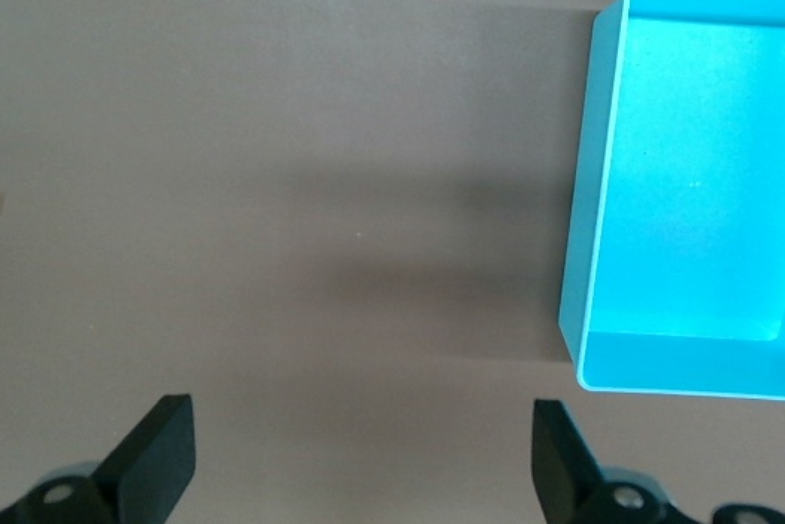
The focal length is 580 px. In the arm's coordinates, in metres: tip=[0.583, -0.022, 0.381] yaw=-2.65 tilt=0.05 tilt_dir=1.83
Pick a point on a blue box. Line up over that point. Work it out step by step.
Blue box: at (588, 217)
Going straight down, the gripper lands at: (395, 200)
Offset right in the image: about 0.159 m
Offset up in the image: about -0.004 m
Image right, in the arm's axes = (cos(yaw), sin(yaw)) = (cos(-2.65), sin(-2.65)) = (-0.882, -0.472)
Image up, in the arm's axes = (-sin(yaw), cos(yaw)) = (0.472, -0.882)
Move = offset right * image right + offset up * image up = 0.159 * (-0.882, -0.472) + (-0.004) * (0.472, -0.882) = (-0.142, -0.072) m
Target = tip + move = (0.583, -0.022) + (-0.142, -0.072) = (0.441, -0.094) m
Distance to move = sqrt((-0.142)^2 + (-0.072)^2) = 0.159 m
Lined up to begin with (within 0.02 m)? 0.159 >= 0.02, so no
